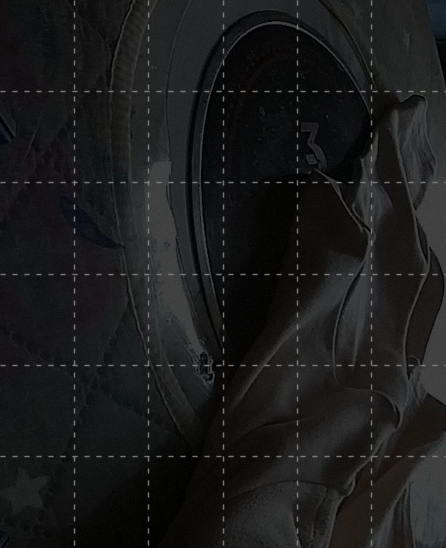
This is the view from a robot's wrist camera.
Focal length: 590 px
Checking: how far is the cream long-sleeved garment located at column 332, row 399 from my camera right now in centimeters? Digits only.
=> 26.5
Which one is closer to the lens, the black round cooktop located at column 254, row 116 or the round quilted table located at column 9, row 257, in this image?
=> round quilted table
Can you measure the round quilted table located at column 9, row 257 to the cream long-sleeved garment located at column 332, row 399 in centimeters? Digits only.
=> 16.4
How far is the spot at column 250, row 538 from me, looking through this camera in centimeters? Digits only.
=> 19.7
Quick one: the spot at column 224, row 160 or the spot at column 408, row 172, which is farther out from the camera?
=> spot at column 408, row 172
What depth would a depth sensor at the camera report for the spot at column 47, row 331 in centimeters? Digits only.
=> 17.3
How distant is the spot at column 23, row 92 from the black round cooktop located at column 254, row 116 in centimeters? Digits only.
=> 13.4
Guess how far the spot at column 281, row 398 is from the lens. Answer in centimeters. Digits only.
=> 25.3
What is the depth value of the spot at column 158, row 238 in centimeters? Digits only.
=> 21.5
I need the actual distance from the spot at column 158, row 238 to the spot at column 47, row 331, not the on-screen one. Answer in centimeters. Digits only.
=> 6.0
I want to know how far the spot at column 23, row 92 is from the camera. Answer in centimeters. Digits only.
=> 16.9
